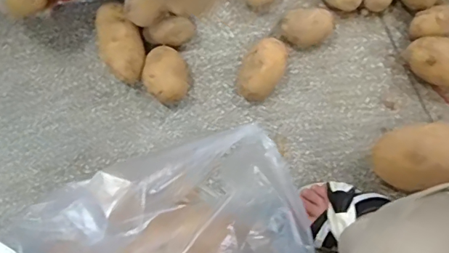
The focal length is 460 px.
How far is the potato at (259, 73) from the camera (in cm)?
73.0
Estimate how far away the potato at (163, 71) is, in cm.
73.7
